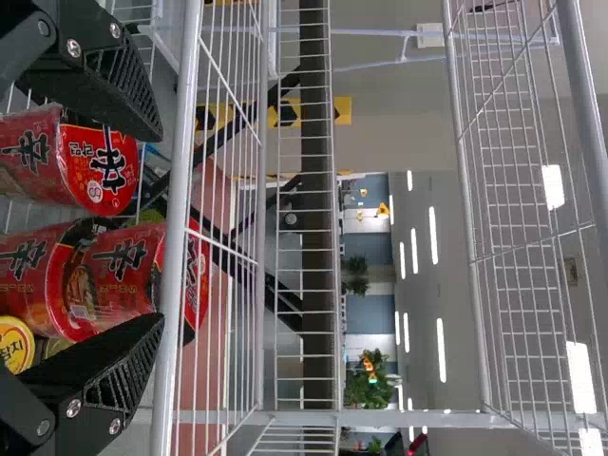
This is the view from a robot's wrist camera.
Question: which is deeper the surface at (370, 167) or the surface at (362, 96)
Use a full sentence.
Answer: From the camera's viewpoint, the farther of the surface at (370, 167) and the surface at (362, 96) is the surface at (370, 167).

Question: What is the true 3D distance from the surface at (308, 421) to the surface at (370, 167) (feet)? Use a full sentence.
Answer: distance from the surface at (308, 421) to the surface at (370, 167) is roughly 6.2 feet

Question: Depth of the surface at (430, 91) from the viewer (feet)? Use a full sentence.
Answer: From the lens, the surface at (430, 91) is about 5.2 feet away.

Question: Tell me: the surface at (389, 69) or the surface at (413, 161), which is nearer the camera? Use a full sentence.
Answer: Of the surface at (389, 69) and the surface at (413, 161), the one in front from the camera's view is the surface at (389, 69).

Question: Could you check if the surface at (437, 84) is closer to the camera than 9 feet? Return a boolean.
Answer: true

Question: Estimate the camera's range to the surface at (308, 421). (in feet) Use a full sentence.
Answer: The surface at (308, 421) sits 1.5 feet from the camera.

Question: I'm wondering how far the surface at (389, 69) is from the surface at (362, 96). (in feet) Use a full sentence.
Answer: A straight line from the surface at (362, 96) to the surface at (389, 69) would be 0.6 feet long.

